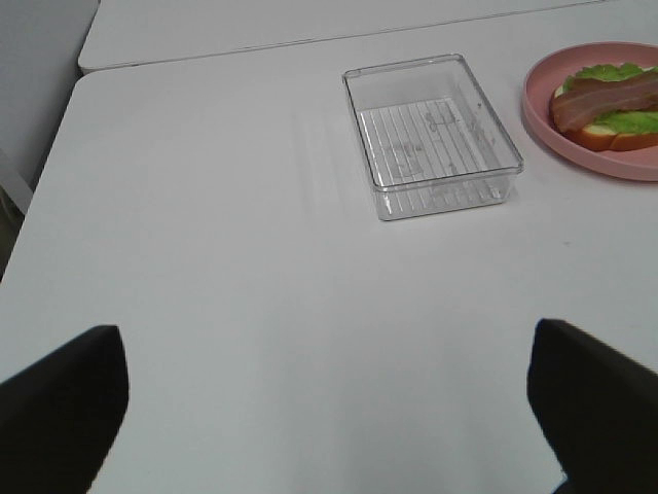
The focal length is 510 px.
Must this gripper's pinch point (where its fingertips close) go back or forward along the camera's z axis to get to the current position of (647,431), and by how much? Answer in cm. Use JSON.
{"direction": "back", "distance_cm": 3.9}

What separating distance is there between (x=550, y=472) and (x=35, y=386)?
1.077 ft

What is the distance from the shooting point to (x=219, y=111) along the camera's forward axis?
1.992 ft

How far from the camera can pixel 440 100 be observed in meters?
0.59

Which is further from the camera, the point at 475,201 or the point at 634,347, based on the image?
the point at 475,201

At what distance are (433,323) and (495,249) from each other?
0.10 metres

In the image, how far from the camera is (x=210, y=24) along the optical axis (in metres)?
0.75

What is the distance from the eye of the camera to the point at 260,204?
1.644ft

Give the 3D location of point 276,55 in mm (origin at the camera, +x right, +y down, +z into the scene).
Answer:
(-68, -227, 682)

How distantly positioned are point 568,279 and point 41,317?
1.439 ft

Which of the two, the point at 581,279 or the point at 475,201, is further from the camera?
the point at 475,201

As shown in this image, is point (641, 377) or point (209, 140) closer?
point (641, 377)

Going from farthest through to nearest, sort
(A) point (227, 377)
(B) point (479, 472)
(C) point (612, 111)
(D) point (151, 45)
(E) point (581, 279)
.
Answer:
(D) point (151, 45) > (C) point (612, 111) > (E) point (581, 279) > (A) point (227, 377) > (B) point (479, 472)

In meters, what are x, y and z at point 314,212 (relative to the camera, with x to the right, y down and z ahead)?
(-0.012, -0.012, 0.489)

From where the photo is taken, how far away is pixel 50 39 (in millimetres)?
665

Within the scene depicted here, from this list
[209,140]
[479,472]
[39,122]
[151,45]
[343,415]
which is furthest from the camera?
[151,45]

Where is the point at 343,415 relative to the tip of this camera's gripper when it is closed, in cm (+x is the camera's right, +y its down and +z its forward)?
(1.2, 10.2, 23.6)

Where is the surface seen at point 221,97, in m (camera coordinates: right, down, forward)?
(-0.130, -0.157, 0.626)

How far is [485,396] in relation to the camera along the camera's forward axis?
14.09 inches

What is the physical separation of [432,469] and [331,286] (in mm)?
159

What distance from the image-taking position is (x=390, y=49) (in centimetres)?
66.7

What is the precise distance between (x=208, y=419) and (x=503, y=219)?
11.89 inches

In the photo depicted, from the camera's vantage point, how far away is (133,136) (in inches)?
23.18

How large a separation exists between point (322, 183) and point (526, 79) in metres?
0.25

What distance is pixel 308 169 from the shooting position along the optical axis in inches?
20.86

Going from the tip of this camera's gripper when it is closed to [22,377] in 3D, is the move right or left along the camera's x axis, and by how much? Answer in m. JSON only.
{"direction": "left", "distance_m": 0.054}

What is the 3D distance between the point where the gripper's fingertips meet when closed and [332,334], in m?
0.28
